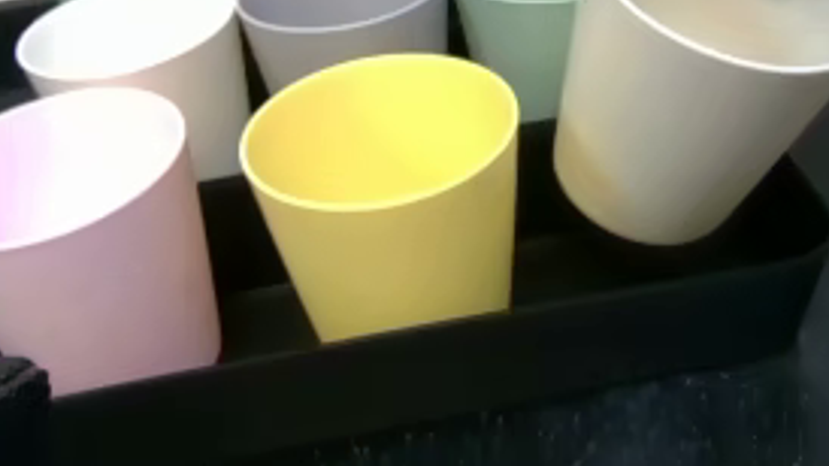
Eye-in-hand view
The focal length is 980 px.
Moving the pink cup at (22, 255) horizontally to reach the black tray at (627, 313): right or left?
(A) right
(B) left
(A)
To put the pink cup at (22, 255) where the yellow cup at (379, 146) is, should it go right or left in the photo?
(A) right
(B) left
(A)
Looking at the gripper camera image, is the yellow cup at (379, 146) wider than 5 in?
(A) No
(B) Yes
(A)
